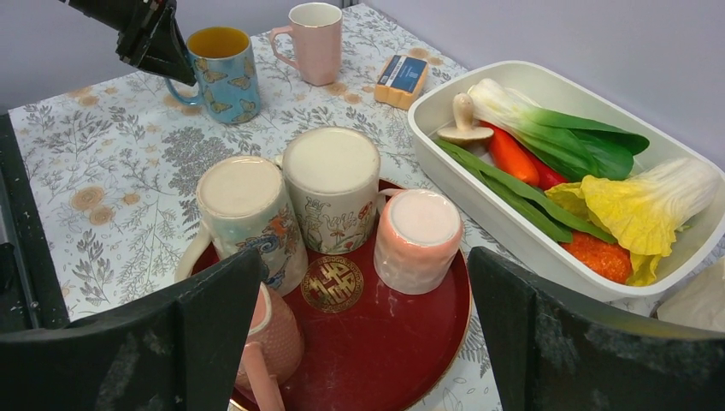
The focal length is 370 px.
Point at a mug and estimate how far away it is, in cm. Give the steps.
Location: (238, 92)
Endpoints: (206, 107), (243, 32)
Apparent size = √((243 - 206)² + (107 - 32)²) = 84 px
Real size ≈ 12.2 cm
Depth = focal length × real size / apparent size = 370 × 12.2 / 84 = 53.7 cm
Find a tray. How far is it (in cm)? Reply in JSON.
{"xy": [562, 96], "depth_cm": 55.2}
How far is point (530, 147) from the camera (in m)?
0.505
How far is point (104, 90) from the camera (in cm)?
61.8
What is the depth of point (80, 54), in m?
0.626
